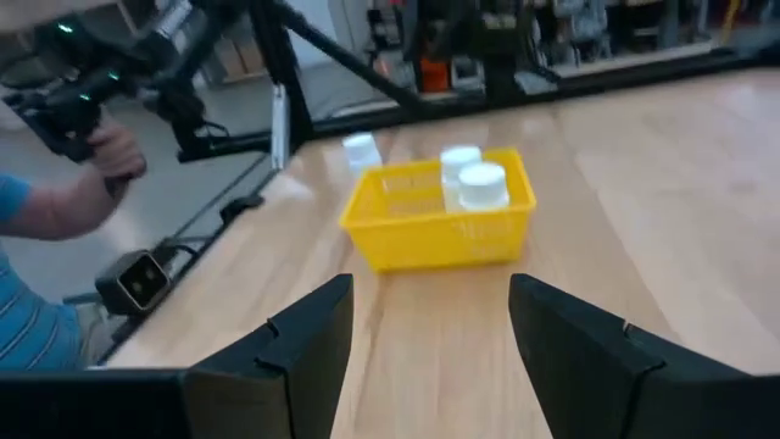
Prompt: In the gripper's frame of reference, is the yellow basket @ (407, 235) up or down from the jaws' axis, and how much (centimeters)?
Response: down 7

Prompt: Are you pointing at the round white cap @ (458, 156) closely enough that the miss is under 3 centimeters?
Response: No.

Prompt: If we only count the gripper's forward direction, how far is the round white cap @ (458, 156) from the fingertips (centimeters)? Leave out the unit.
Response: 25

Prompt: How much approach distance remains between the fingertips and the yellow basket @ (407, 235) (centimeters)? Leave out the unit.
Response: 20

